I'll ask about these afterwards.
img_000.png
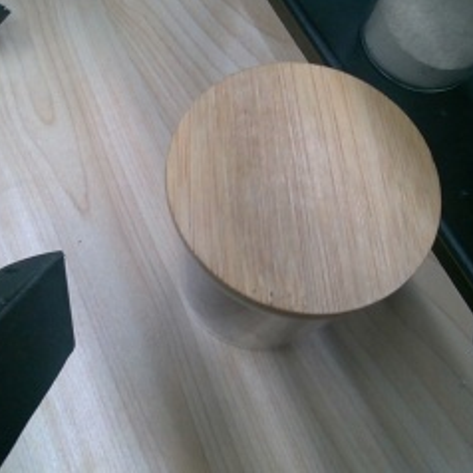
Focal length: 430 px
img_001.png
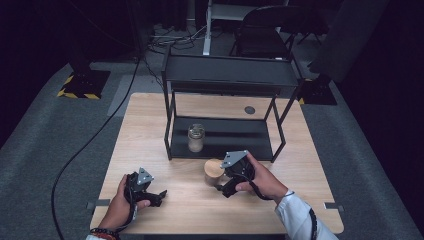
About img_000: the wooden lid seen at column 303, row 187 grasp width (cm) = 6.6
